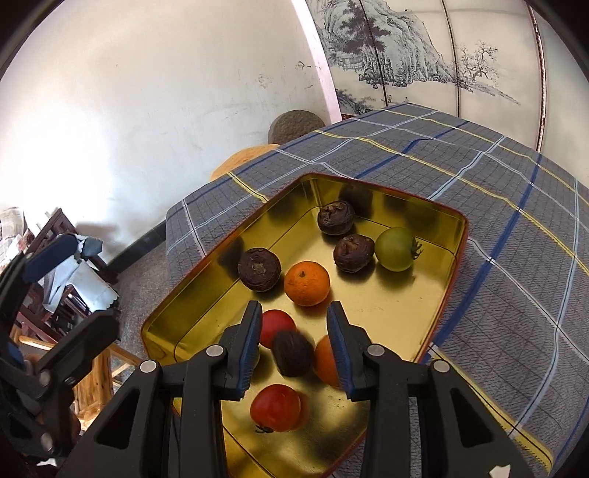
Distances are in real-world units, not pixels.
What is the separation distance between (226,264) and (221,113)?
1467 mm

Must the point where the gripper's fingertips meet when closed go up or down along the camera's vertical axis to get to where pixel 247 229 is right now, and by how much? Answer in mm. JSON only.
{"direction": "up", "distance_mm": 56}

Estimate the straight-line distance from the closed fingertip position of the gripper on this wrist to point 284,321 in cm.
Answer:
3.5

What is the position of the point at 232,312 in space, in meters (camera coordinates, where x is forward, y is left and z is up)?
(0.207, 0.058, -0.060)

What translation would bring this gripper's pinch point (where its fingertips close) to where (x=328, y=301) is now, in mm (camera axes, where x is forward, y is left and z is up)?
(59, -29, -7)

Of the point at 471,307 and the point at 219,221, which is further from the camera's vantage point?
the point at 219,221

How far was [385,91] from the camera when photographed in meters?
1.02

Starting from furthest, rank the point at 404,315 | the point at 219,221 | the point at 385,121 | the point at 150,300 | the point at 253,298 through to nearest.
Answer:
the point at 150,300 → the point at 385,121 → the point at 219,221 → the point at 253,298 → the point at 404,315

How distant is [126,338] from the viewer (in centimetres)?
103.1

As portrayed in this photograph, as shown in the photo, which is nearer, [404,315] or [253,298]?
[404,315]

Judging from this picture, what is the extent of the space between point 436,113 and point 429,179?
14.52 inches

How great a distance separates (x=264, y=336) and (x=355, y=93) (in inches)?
64.26

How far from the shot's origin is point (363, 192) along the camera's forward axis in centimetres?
21.0

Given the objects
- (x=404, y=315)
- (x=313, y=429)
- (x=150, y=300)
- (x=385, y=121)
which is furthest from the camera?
(x=150, y=300)

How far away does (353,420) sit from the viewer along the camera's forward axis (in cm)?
11.6

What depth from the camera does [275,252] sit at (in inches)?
9.47

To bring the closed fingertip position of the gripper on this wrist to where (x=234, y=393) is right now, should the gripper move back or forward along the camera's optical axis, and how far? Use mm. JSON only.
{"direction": "back", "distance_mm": 66}

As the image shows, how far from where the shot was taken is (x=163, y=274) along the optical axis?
52.16 inches

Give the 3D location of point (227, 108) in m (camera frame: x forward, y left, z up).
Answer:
(1.265, 0.439, 0.950)

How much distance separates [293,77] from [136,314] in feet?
6.39

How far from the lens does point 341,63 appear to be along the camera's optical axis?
3.700 feet

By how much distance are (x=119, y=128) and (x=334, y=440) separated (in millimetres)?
1715

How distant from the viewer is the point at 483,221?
0.599 feet

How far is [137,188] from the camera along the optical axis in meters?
1.29

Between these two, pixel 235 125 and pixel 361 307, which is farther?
pixel 235 125

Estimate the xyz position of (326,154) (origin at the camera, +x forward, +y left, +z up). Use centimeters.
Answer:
(37.1, -5.8, 16.8)

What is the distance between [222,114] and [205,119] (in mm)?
119
